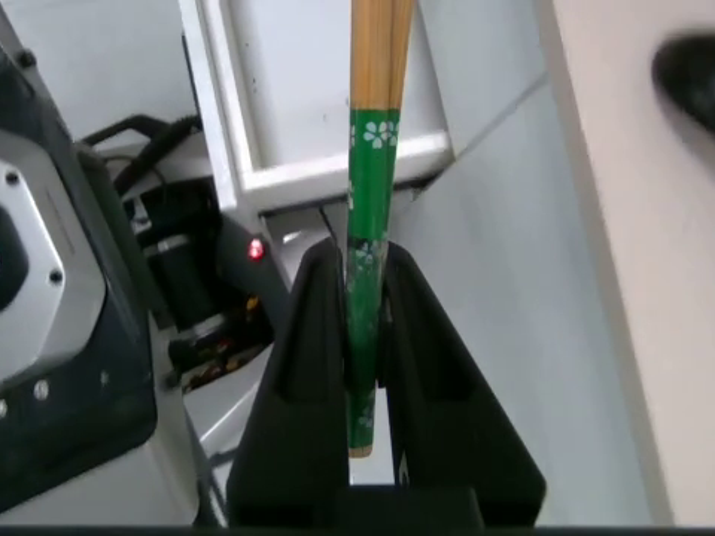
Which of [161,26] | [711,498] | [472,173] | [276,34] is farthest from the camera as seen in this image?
[161,26]

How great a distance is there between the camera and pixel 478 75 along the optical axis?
36.8 centimetres

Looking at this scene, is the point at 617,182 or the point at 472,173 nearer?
the point at 617,182

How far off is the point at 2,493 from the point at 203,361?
571 millimetres

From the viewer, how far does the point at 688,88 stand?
0.659ft

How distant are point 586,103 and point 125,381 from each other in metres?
0.272

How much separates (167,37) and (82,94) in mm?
212

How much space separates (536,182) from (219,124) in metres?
0.291

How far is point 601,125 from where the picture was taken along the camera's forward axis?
0.210 m

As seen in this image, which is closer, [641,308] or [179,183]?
[641,308]

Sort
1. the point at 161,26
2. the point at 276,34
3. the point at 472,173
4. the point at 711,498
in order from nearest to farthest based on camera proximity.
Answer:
the point at 711,498
the point at 472,173
the point at 276,34
the point at 161,26

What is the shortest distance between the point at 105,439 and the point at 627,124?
30.0cm

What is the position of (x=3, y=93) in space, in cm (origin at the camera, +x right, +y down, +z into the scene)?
(-20.0, -9.9, 26.0)

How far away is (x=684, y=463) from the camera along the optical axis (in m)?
0.204

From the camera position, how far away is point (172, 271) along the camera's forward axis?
30.23 inches

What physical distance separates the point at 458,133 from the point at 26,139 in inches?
13.40

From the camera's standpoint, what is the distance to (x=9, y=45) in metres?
0.269

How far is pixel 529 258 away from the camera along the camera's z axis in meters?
0.348

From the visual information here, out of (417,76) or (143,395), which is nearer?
(143,395)

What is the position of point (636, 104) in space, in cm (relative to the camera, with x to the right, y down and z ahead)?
(11.5, -6.7, 20.9)

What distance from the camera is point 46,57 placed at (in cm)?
96.2

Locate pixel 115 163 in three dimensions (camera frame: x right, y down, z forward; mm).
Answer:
(-379, -164, 734)

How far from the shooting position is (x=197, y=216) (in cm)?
78.8
